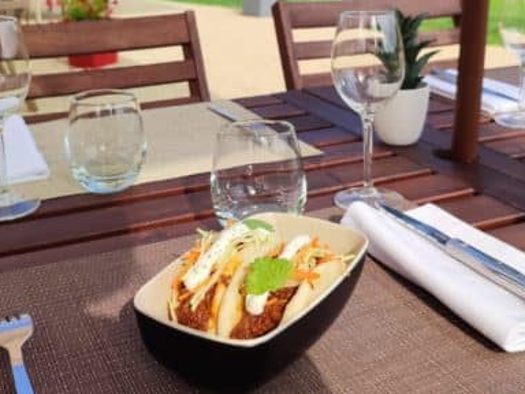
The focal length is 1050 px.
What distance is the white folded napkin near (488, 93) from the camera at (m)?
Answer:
The distance from the camera to the white folded napkin near (488, 93) is 1.335m.
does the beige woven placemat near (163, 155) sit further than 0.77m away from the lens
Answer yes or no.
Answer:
Yes.
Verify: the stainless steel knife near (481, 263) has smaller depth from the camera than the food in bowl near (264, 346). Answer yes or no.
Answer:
No.
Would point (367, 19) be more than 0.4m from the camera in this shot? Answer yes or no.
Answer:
Yes.
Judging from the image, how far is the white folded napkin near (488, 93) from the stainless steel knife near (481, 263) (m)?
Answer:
The direct distance between the white folded napkin near (488, 93) and the stainless steel knife near (481, 263) works out to 0.519m.
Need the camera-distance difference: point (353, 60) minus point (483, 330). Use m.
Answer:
Along the optical axis, point (353, 60) lies beyond point (483, 330) by 0.215m.
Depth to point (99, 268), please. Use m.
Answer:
The camera is separated from point (99, 268) by 0.877m.
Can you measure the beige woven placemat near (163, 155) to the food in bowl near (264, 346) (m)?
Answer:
The estimated distance from the food in bowl near (264, 346) to the beige woven placemat near (163, 155) is 0.458m.
